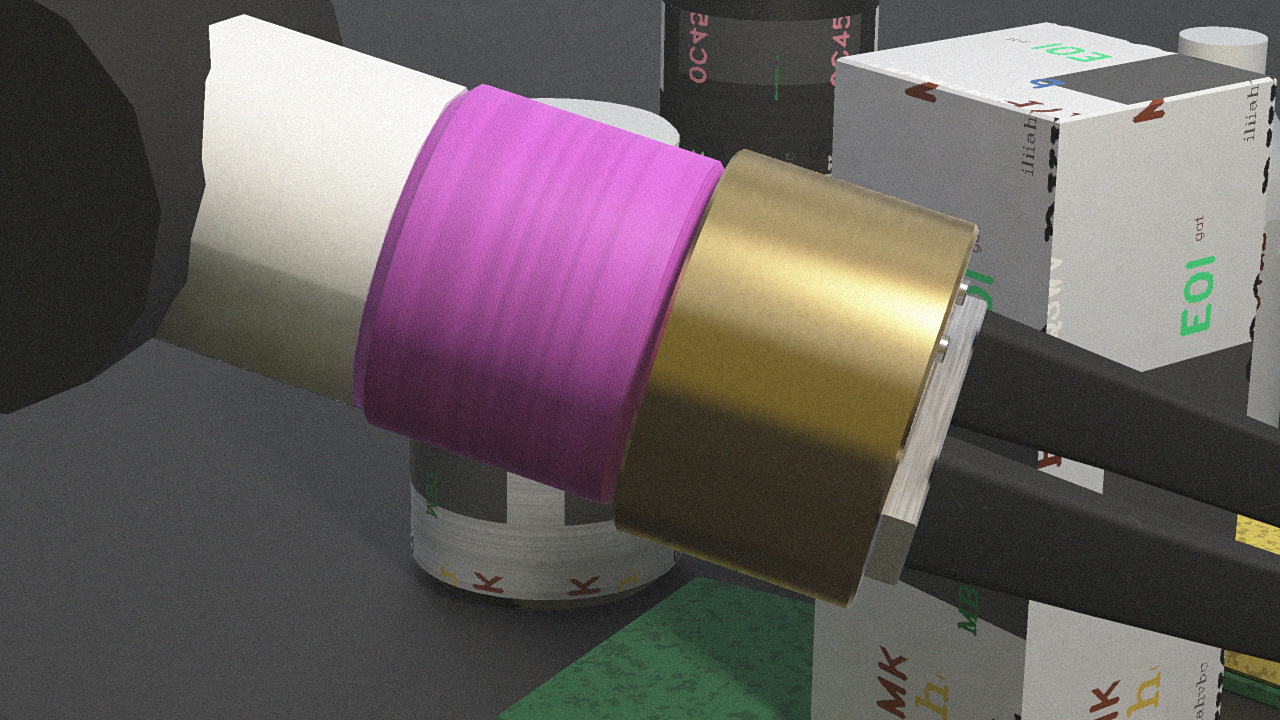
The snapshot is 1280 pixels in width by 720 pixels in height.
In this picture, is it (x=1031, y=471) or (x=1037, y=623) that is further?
(x=1037, y=623)

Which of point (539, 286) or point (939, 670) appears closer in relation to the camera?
point (539, 286)

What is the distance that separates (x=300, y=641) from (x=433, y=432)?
1.136ft

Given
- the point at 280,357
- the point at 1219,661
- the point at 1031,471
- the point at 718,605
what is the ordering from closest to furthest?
the point at 1031,471 < the point at 280,357 < the point at 1219,661 < the point at 718,605

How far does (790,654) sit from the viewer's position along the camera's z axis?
75.2cm

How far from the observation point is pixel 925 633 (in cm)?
66.3

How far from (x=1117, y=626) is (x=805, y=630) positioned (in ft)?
0.428

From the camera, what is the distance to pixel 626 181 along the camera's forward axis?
0.491 meters

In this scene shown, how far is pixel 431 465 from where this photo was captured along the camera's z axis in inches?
33.72

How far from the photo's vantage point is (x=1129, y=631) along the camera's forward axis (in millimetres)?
658

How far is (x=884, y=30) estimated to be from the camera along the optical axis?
1.641 meters

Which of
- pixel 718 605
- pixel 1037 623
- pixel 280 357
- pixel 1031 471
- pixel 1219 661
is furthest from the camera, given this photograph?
pixel 718 605

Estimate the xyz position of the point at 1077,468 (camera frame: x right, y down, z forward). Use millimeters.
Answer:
(98, 24, 631)

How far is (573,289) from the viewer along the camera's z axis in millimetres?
482

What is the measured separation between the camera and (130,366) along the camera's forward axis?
41.95 inches

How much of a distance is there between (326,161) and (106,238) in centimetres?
4.0

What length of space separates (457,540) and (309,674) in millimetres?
67

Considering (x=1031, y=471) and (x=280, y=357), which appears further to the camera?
(x=280, y=357)

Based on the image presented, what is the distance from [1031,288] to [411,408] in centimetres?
17.2

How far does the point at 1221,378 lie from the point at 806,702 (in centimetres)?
14.3

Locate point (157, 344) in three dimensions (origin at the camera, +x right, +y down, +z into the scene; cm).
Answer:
(-18.6, -0.6, 109.0)

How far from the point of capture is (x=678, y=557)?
88.3 cm

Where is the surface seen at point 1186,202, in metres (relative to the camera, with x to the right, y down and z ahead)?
(0.122, -0.035, 0.630)
